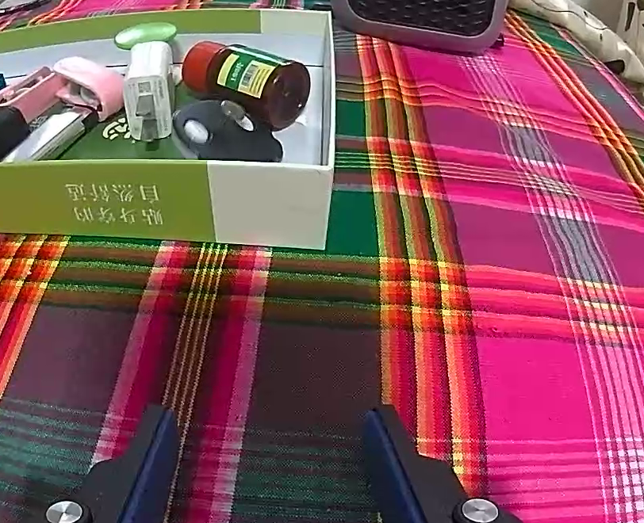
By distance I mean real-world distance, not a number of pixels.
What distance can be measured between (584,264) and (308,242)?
11.1cm

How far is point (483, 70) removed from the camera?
0.956 ft

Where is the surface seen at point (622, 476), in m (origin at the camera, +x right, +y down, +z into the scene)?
(0.094, 0.062, 0.117)

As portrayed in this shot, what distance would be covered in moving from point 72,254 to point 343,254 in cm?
9.7

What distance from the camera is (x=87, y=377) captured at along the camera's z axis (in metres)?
0.127

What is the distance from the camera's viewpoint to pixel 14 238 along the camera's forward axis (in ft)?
0.532

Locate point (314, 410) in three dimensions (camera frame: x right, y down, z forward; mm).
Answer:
(-2, 40, 128)

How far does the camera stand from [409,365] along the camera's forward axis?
14.0 cm

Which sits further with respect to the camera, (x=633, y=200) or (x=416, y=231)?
(x=633, y=200)

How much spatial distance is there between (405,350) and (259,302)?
47 mm

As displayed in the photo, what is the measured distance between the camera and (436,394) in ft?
0.440

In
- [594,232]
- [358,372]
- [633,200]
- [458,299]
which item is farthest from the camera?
[633,200]

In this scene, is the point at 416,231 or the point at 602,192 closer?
the point at 416,231

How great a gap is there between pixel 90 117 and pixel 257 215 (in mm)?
115

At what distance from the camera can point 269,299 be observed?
152 millimetres

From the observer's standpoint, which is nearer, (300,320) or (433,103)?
(300,320)

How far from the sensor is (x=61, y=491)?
10.4cm

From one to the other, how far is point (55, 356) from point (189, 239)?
0.061 metres

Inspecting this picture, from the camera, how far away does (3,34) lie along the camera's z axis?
0.759 feet

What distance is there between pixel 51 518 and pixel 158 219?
0.109 meters

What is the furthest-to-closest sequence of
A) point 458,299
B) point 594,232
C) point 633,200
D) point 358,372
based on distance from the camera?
point 633,200, point 594,232, point 458,299, point 358,372

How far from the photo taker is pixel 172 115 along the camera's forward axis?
0.665 feet

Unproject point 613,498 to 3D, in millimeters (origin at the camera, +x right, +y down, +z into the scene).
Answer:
(88, 67, 112)
